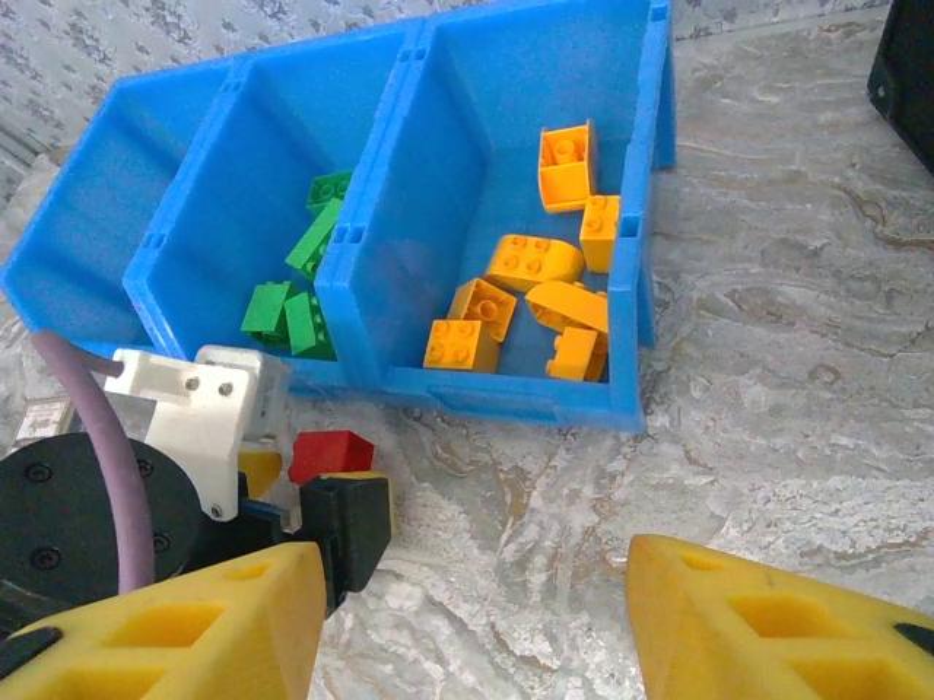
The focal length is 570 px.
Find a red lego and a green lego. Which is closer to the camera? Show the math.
Red lego: at (332, 451), depth ≈ 34.7 cm
Green lego: at (264, 321), depth ≈ 40.8 cm
Comparison: 34.7 < 40.8
Closer to the camera: red lego
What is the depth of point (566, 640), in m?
0.288
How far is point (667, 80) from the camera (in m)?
0.319
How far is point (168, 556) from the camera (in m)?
0.165
